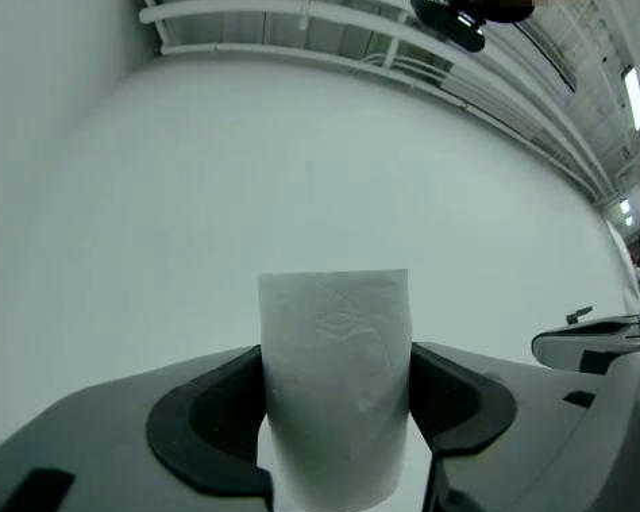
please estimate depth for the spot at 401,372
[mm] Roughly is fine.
~94 millimetres.
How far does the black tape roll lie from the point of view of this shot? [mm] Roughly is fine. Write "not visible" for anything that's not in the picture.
not visible
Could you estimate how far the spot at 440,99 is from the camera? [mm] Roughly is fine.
~955 millimetres.
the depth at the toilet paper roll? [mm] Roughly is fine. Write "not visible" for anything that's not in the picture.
~90 millimetres.
